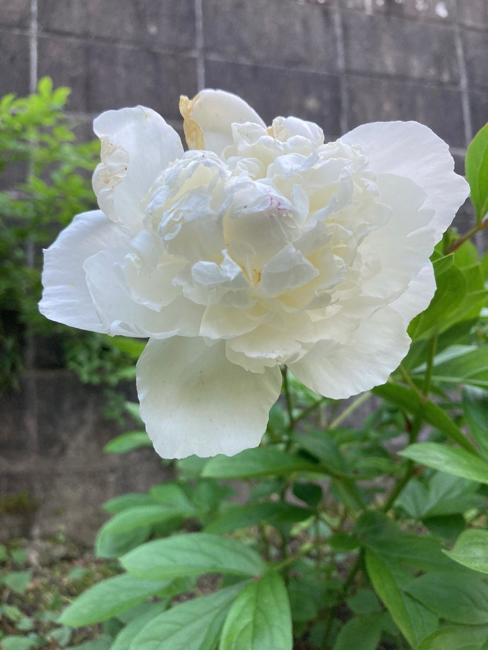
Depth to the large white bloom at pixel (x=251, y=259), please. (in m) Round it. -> 0.25
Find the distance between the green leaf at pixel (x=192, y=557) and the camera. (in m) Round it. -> 0.34
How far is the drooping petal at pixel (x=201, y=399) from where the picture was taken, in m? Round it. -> 0.25
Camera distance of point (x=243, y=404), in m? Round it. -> 0.25
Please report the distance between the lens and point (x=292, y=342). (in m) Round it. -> 0.25
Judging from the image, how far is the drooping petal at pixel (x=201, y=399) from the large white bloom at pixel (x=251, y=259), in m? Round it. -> 0.05
